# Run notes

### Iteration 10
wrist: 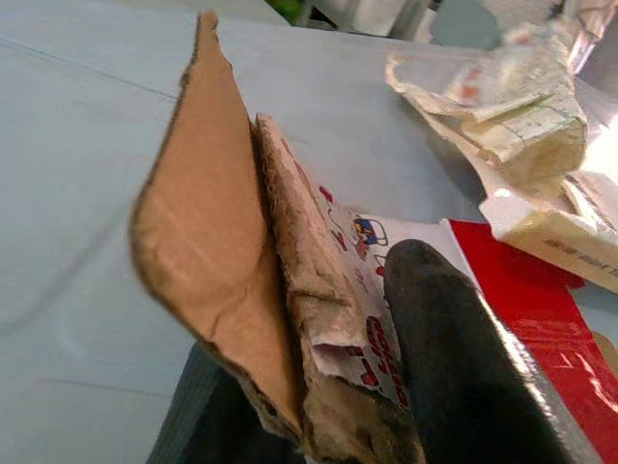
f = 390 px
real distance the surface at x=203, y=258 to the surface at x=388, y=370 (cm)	4.2
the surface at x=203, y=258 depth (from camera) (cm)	7.7
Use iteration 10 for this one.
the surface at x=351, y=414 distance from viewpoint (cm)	6.5
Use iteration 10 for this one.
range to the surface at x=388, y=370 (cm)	7.5

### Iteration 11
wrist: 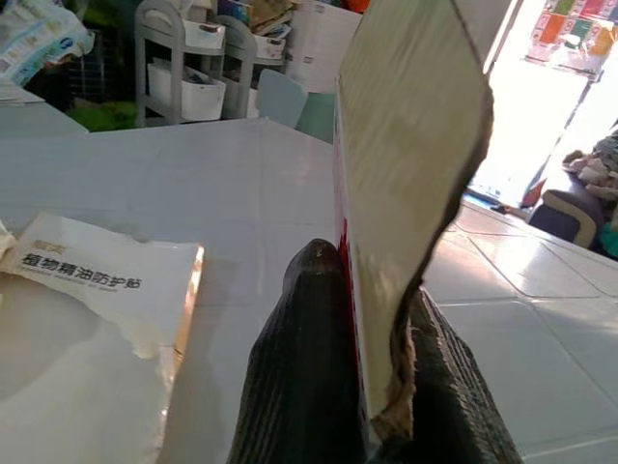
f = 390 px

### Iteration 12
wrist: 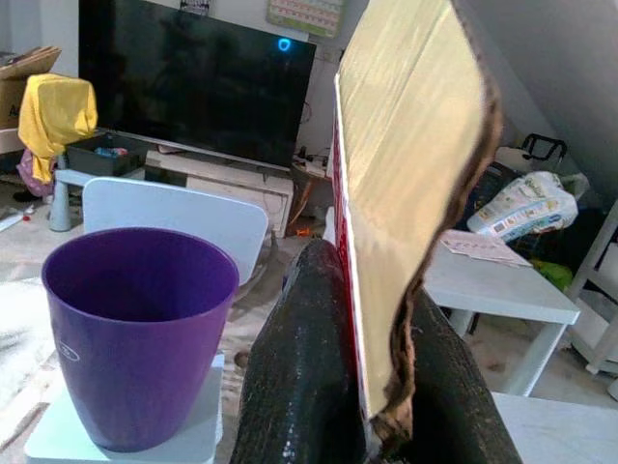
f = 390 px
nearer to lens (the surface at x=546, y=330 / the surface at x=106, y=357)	surface at x=106, y=357
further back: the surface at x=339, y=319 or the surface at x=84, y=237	surface at x=84, y=237
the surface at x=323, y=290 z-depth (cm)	6.9

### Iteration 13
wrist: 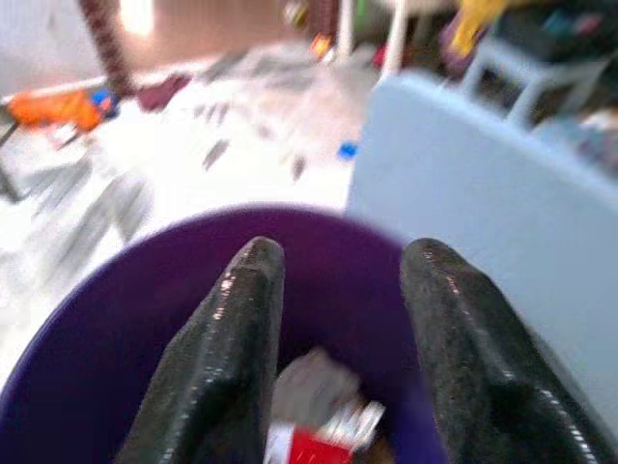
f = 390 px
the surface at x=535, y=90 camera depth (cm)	111.3
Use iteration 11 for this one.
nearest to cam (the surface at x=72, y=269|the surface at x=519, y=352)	surface at x=72, y=269
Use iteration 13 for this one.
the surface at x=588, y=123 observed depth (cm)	89.5
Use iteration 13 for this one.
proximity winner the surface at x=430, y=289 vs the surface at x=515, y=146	surface at x=430, y=289
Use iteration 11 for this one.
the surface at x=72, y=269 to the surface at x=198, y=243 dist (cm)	8.7
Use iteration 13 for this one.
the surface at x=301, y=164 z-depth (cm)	124.9
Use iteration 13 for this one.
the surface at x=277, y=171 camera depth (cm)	122.5
